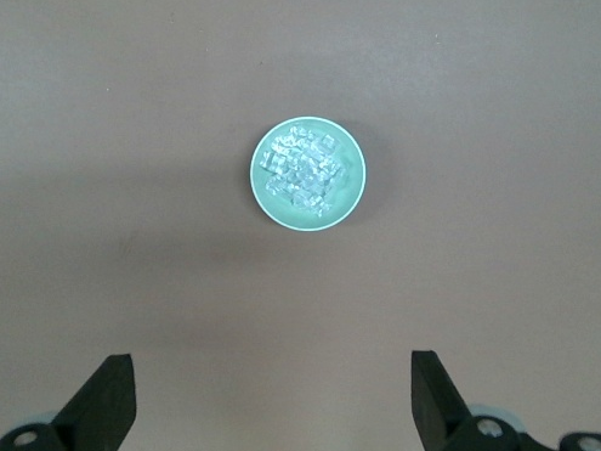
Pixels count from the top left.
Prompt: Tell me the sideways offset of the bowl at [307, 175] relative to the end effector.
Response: 20 mm to the right.

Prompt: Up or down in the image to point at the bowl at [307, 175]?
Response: Up.

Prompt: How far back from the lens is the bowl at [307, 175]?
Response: 574 mm.

